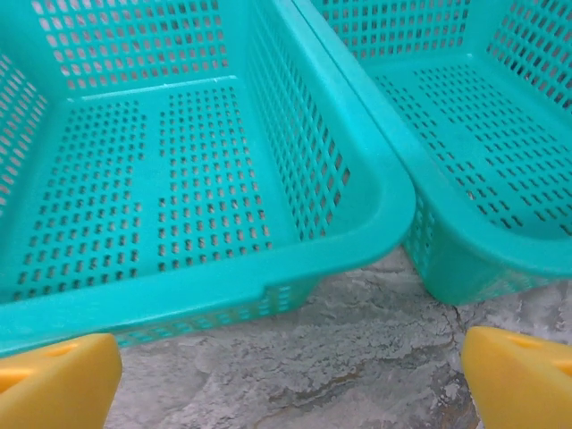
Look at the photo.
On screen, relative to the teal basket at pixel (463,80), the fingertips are lower.
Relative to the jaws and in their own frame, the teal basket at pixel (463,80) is 189 mm to the right, 44 mm up and 326 mm forward.
